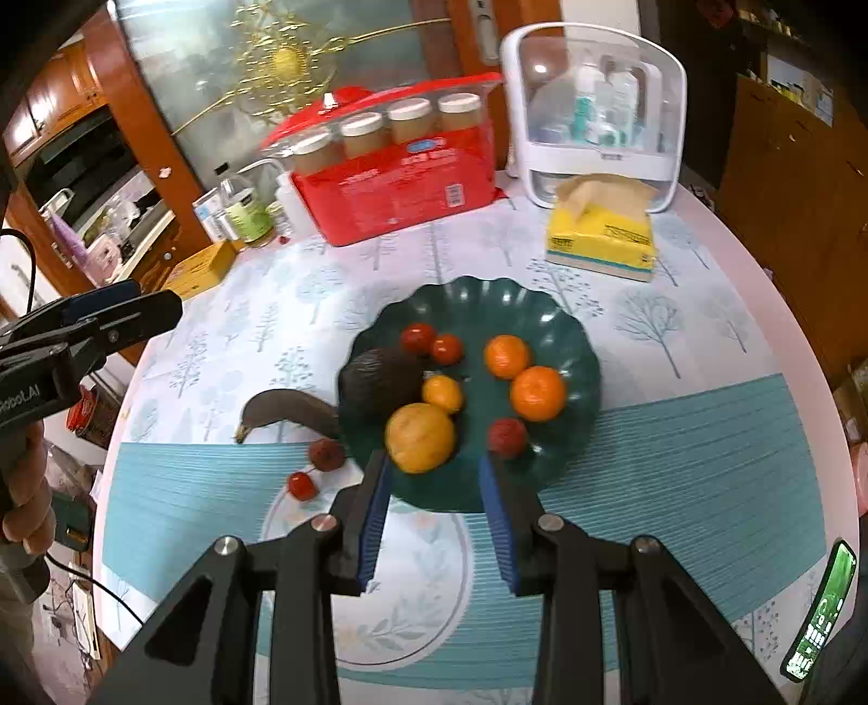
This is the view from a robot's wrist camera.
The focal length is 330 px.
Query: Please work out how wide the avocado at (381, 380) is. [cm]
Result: 7.5 centimeters
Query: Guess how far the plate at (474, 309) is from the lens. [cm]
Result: 34.5 centimeters
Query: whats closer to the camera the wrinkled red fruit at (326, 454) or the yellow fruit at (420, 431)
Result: The yellow fruit
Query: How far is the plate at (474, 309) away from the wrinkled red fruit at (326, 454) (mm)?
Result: 207 millimeters
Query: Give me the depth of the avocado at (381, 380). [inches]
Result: 10.6 inches
